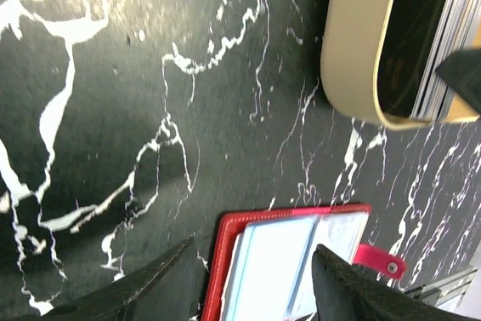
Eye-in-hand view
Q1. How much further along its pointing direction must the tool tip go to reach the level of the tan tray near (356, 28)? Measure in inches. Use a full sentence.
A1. Along the gripper's pointing direction, the tan tray near (356, 28) lies ahead of the fingertips by 3.5 in.

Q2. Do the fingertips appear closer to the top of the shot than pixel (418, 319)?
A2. Yes.

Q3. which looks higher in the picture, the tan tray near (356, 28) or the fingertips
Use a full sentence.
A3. In the picture, the tan tray near (356, 28) appears higher than the fingertips.

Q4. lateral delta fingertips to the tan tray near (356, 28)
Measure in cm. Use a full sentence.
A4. To line the gripper up with the tan tray near (356, 28), it needs to move 5.0 cm to the right.

